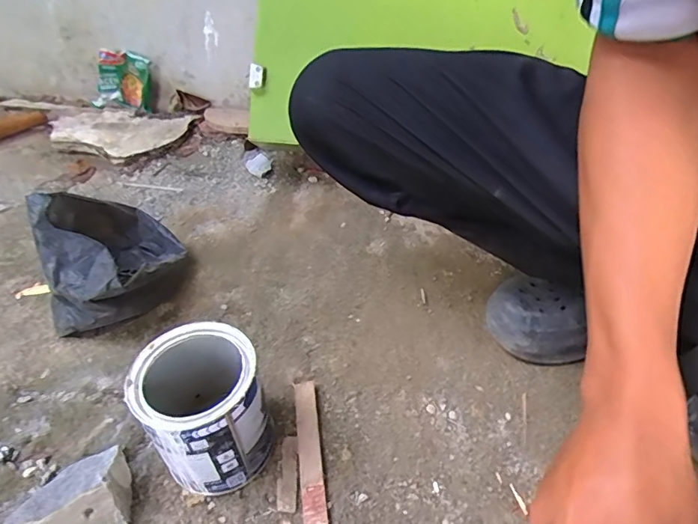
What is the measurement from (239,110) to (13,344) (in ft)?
2.039

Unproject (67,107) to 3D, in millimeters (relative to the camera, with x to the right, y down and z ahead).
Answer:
(-599, -330, 1019)

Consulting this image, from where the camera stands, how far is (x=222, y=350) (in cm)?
49.3

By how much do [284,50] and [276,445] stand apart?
0.593m

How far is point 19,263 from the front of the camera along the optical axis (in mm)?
688

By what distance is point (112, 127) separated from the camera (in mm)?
926

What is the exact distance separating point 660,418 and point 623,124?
0.574 ft

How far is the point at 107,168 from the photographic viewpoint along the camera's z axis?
33.88 inches

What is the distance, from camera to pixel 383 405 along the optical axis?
0.534 m

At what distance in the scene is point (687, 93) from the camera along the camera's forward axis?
11.68 inches

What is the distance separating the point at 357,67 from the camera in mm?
464

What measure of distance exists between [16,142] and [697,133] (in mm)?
1044

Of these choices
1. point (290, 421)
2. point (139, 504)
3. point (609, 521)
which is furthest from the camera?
point (290, 421)

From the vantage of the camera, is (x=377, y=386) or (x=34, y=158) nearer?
(x=377, y=386)

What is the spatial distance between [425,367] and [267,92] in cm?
50.8

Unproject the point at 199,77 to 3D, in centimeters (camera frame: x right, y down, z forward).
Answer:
(-32.8, -40.6, 105.0)

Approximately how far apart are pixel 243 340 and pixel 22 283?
0.422 meters

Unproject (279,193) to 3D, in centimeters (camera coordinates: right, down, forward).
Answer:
(-12.1, -12.0, 83.7)

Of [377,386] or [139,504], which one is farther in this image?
[377,386]

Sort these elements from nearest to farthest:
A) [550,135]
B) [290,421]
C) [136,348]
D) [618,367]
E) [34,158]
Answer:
[618,367] < [550,135] < [290,421] < [136,348] < [34,158]

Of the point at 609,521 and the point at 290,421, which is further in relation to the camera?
the point at 290,421

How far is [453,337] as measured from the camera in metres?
0.605

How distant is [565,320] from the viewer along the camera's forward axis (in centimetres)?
54.2
